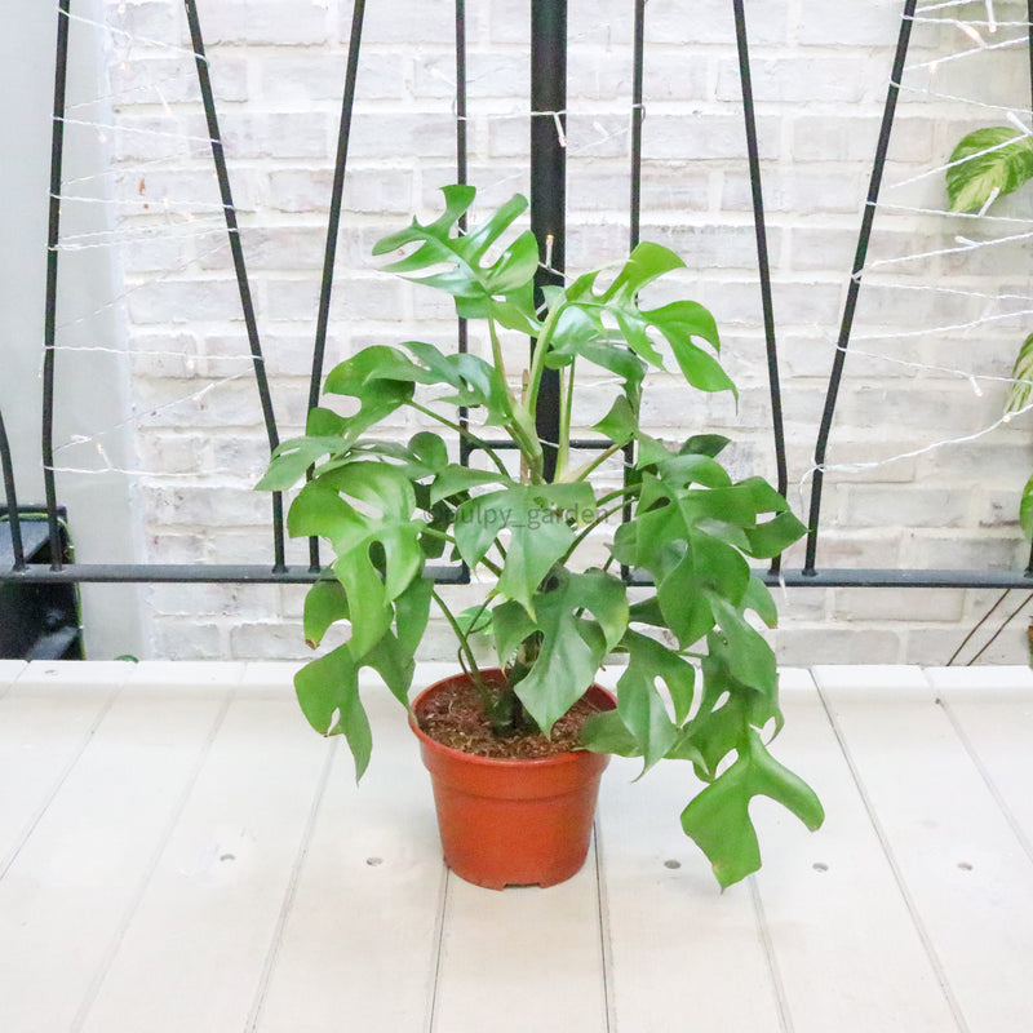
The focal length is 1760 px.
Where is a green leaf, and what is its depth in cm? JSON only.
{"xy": [364, 540], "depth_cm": 136.0}
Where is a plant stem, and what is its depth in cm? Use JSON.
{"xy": [566, 426], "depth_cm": 147.0}
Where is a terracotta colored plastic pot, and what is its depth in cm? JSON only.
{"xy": [513, 806], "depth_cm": 146.9}
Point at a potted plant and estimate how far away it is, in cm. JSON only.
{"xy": [549, 537], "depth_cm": 133.7}
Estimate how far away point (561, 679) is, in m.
1.363
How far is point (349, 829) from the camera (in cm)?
158.5
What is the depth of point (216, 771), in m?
1.673
